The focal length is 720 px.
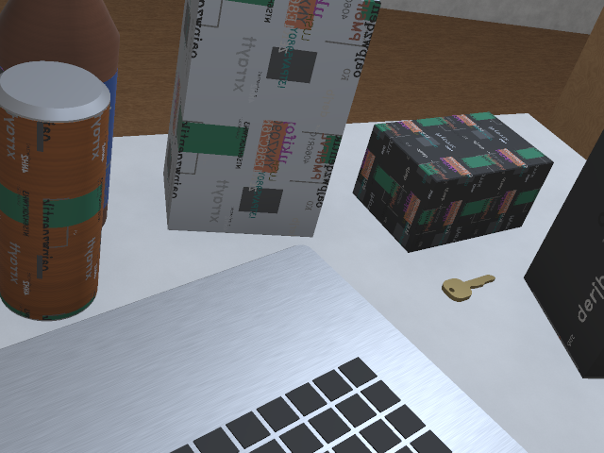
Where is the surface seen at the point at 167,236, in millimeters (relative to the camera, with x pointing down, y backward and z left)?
(7, -477, 89)

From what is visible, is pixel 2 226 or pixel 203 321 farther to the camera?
pixel 203 321

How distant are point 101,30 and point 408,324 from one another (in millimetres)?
253

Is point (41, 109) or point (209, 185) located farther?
point (209, 185)

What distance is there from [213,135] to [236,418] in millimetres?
173

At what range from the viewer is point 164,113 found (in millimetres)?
2205

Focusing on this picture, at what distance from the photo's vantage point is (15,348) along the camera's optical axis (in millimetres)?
364

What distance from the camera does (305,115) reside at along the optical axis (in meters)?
0.445

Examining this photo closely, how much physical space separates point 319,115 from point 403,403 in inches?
7.06

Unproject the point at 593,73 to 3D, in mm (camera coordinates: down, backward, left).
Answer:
(-397, -1871, -753)

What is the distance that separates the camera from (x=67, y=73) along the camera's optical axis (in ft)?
1.136

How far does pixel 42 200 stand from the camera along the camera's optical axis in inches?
13.52

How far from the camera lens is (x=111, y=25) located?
39.6cm

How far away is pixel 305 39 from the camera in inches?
16.27

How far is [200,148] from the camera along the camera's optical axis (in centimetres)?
44.6

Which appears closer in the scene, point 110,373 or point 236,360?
point 110,373

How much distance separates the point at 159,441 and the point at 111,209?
0.195 metres
